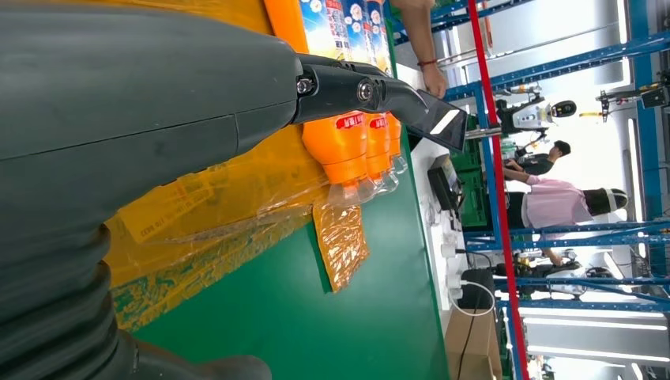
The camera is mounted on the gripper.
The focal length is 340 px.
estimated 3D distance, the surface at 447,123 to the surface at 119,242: 834 mm
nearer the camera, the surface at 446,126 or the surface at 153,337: the surface at 153,337
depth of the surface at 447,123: 900 mm
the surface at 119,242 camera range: 222 mm
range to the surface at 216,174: 298 mm
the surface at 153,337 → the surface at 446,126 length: 826 mm
